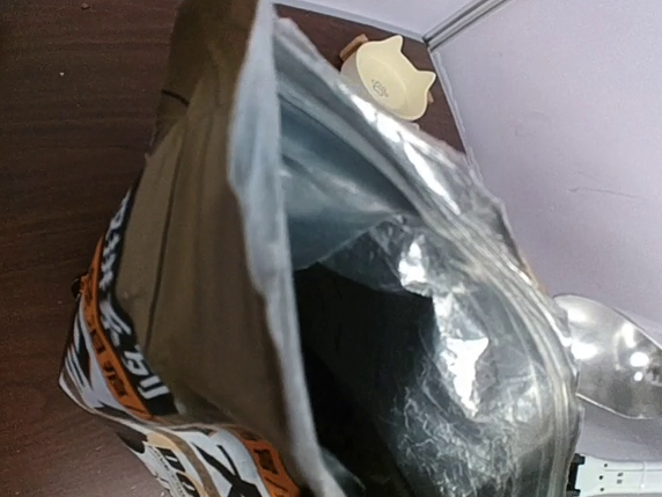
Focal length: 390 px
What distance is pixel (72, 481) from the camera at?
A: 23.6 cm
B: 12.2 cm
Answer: A
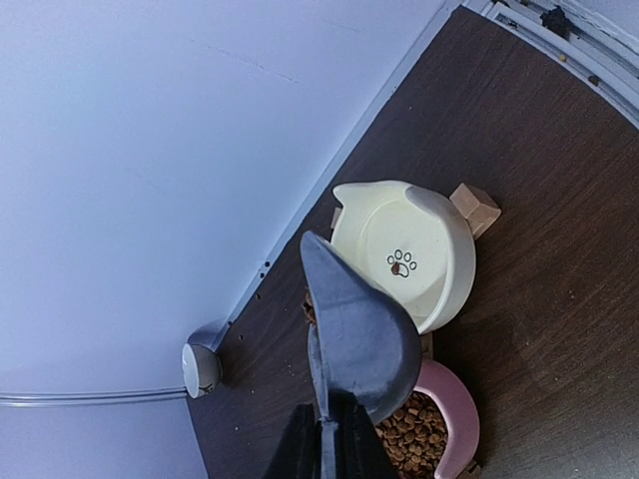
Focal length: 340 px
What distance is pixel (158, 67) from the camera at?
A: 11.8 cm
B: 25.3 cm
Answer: B
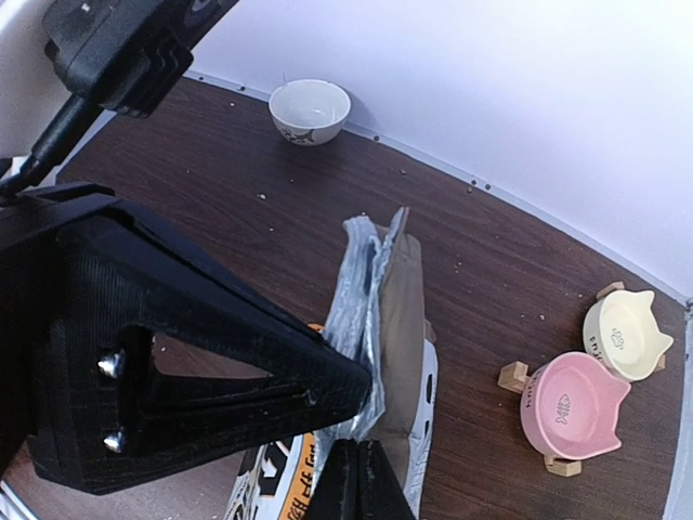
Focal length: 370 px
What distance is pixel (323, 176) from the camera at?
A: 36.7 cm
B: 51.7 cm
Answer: B
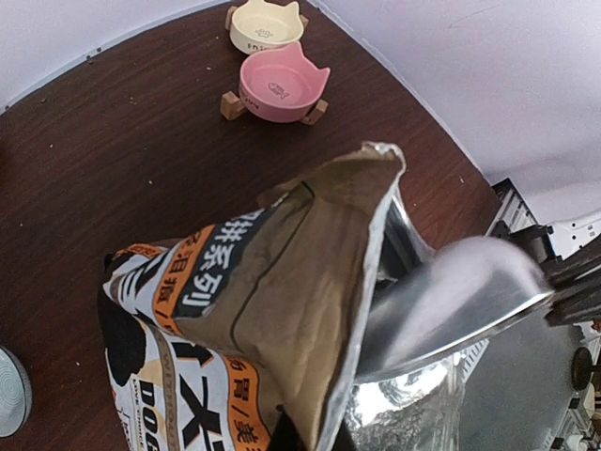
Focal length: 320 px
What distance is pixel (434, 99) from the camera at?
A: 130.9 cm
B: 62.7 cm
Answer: B
